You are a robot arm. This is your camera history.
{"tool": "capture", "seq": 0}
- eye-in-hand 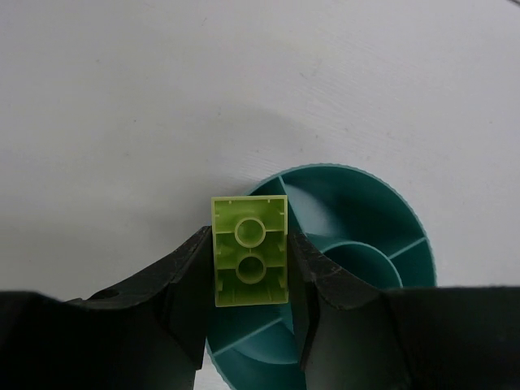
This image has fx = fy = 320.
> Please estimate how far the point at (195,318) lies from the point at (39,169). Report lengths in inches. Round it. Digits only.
8
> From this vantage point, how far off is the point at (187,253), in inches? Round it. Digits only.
4
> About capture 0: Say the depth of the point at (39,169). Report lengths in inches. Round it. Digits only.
9
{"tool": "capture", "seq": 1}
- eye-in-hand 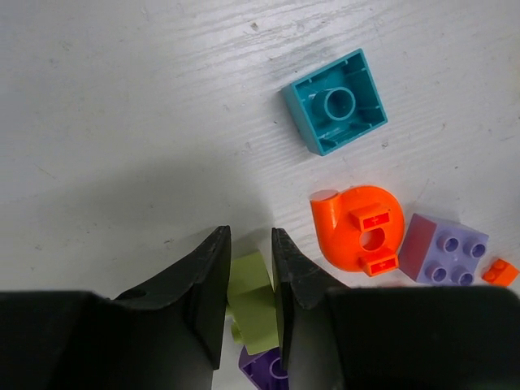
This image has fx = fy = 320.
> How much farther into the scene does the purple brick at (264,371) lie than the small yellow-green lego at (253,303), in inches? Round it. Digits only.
1
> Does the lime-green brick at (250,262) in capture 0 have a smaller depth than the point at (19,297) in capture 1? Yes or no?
no
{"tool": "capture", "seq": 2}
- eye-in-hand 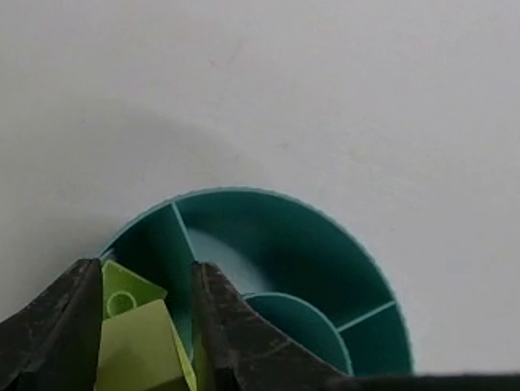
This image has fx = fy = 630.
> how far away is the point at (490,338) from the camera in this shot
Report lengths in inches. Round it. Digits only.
16
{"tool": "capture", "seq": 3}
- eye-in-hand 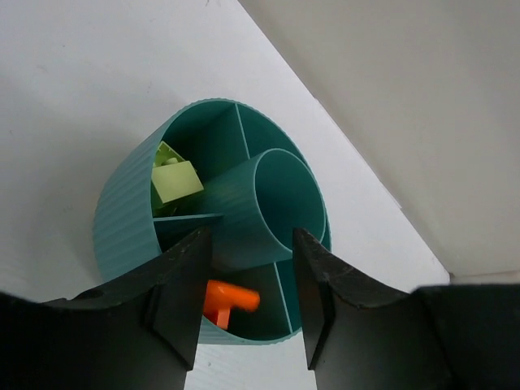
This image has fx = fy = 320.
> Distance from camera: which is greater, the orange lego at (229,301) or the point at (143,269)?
orange lego at (229,301)
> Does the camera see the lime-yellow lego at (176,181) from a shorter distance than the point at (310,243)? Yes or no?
no
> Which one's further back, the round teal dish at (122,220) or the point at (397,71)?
point at (397,71)
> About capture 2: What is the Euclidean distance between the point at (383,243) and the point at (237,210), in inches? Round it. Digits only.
6
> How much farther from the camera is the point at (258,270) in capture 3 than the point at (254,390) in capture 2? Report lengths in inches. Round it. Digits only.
5
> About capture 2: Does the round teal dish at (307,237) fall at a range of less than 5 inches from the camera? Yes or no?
no
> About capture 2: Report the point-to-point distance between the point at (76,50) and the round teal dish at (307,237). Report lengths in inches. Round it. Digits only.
7
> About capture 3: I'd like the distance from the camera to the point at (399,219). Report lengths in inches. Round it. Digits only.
26
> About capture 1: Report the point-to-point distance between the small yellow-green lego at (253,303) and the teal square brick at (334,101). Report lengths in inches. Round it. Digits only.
4
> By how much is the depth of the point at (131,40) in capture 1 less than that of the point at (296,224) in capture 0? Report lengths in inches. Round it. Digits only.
2
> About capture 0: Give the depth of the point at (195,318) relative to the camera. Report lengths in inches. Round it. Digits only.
4
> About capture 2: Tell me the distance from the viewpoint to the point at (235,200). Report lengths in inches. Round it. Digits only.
10
